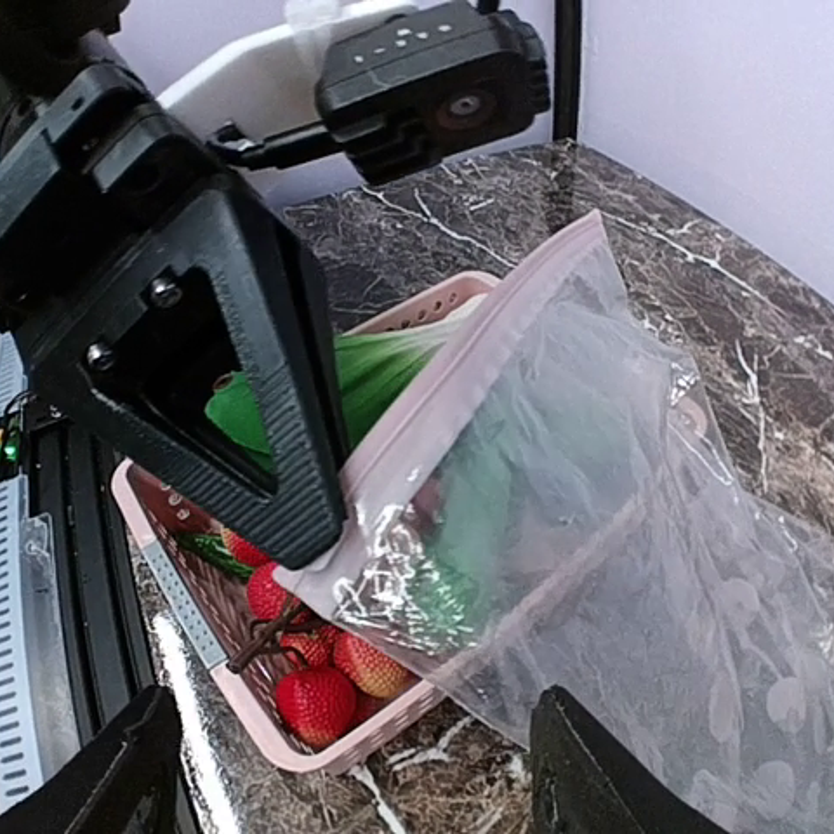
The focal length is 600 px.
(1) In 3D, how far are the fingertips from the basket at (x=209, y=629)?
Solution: about 18.2 centimetres
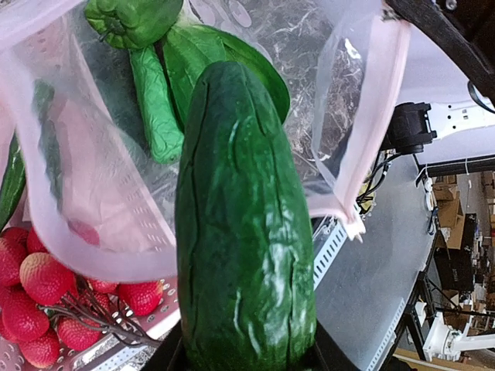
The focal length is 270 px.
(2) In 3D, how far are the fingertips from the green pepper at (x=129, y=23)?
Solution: about 22.1 centimetres
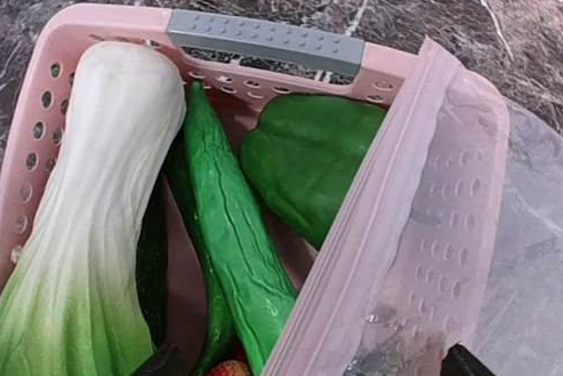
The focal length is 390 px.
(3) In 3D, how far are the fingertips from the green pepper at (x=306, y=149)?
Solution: about 9.6 centimetres
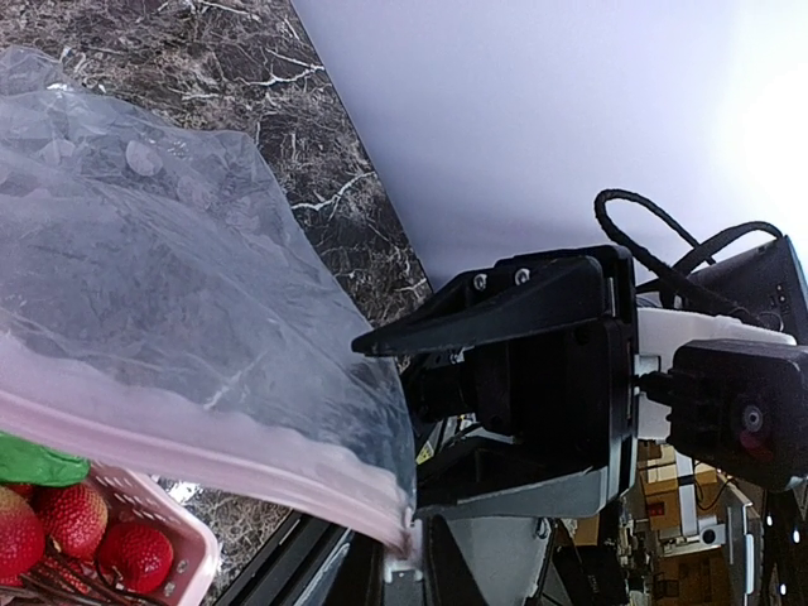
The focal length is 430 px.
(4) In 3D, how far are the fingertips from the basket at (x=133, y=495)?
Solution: about 16.6 centimetres
